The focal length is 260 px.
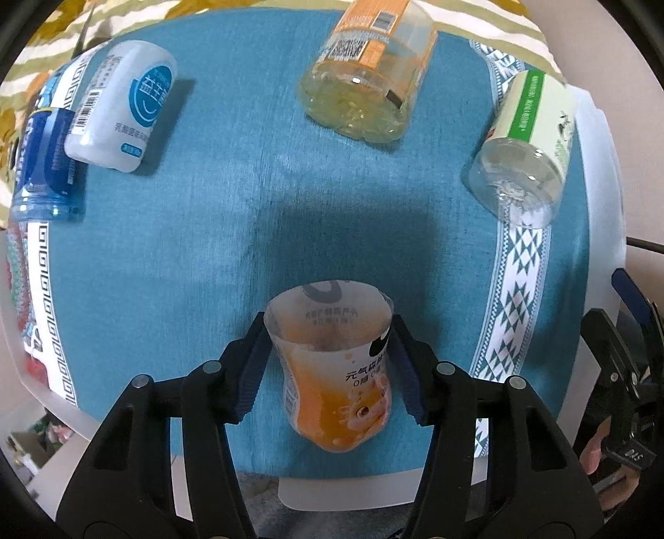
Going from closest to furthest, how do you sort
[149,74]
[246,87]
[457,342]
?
[149,74]
[246,87]
[457,342]

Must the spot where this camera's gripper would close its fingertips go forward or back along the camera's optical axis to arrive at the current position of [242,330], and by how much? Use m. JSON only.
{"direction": "forward", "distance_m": 0.019}

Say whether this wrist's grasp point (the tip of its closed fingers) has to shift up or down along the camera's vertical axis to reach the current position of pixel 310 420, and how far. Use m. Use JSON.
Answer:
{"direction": "down", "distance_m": 0.034}

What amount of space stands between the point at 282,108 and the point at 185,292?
13.1cm

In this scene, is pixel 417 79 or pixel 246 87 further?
pixel 246 87

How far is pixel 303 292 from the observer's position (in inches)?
4.11

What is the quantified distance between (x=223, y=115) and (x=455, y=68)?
177mm

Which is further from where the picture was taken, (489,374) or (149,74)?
(489,374)

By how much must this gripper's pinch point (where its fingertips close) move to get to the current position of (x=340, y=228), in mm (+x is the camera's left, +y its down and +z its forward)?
(-7, -50, 18)

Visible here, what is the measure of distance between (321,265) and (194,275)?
0.263 ft

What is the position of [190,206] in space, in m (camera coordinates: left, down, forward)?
(0.086, -0.030, 0.140)

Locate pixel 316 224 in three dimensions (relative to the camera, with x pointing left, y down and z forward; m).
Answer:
(0.007, -0.017, 0.147)

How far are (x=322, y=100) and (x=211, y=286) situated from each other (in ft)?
0.408

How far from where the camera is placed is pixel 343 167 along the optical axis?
0.145 metres

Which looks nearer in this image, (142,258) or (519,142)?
(519,142)

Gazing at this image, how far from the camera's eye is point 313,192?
0.477 feet

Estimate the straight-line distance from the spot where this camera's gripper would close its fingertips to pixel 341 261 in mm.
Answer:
37

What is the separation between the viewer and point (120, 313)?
0.141 metres

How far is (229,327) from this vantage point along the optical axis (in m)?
0.149

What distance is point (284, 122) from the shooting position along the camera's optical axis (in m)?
0.140

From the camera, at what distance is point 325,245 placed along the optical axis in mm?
149

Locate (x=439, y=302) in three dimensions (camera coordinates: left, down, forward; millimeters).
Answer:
(-73, 33, 159)

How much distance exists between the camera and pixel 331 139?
0.143 metres

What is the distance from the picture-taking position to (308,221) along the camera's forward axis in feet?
0.482

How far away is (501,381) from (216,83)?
332mm

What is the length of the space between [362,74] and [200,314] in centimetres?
16.1

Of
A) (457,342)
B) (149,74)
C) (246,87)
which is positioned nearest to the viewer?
(149,74)
